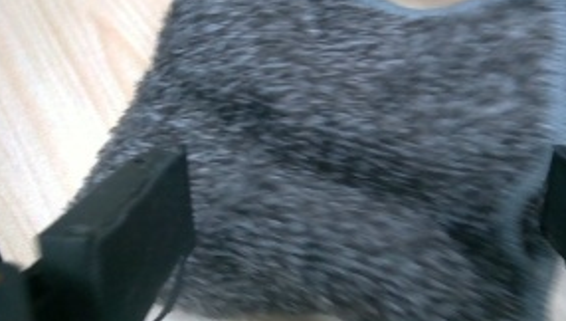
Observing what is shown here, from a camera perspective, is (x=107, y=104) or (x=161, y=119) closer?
(x=161, y=119)

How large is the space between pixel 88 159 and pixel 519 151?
140 millimetres

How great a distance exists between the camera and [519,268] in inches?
4.04

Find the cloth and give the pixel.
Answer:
[357, 127]

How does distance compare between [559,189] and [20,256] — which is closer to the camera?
[559,189]

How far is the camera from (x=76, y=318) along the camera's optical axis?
65 mm

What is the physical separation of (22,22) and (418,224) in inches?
7.00

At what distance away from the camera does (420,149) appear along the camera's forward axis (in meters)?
0.12

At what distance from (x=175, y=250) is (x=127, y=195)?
2.1 cm

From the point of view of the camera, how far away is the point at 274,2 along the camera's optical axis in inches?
5.57

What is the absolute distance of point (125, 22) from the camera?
18.0cm

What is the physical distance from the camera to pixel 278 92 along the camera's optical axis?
12.7cm

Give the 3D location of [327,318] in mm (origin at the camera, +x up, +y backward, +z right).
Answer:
(-46, -128, 13)

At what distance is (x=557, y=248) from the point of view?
0.277 feet

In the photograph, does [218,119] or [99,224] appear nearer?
[99,224]

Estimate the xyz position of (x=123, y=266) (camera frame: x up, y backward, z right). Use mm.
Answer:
(-16, -69, -24)

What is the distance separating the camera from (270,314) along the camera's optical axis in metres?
0.13

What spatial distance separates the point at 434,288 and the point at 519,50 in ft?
0.24
